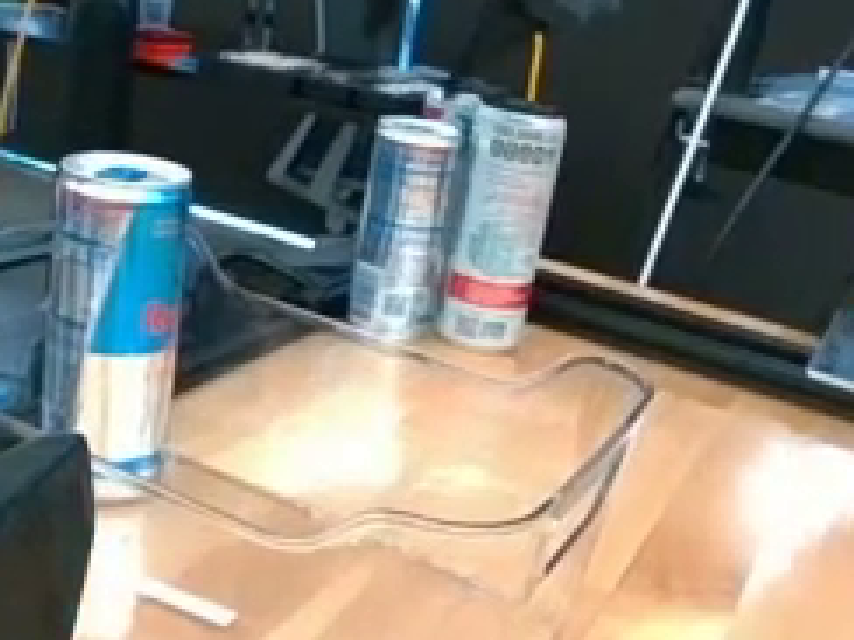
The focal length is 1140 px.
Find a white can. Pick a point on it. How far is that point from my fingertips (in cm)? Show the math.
Where the fingertips would meet: at (458, 492), depth ≈ 11.0 cm
White can: at (519, 138), depth ≈ 68.0 cm
Ahead = object depth - fingertip depth = 68.0 - 11.0 = 57.0 cm
Right of the fingertips ≈ 9.0 cm
Down from the fingertips ≈ -11.3 cm
Total distance = √(ahead² + right² + down²) = √(57.0² + 9.0² + (-11.3)²) = 58.8 cm
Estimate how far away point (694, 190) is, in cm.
112.6
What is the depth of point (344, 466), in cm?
55.2
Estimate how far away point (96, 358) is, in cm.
41.7
